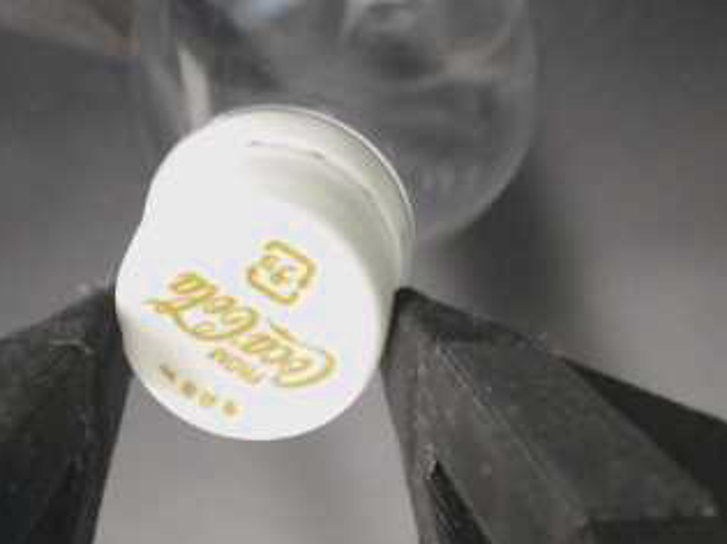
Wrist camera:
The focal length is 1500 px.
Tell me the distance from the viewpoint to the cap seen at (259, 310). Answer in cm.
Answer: 15 cm
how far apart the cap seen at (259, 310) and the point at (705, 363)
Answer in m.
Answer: 0.23 m
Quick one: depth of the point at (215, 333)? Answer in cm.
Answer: 15 cm
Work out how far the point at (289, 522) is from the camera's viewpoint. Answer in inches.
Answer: 15 in
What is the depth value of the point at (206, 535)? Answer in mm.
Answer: 398 mm
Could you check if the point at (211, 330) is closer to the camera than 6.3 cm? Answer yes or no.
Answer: no
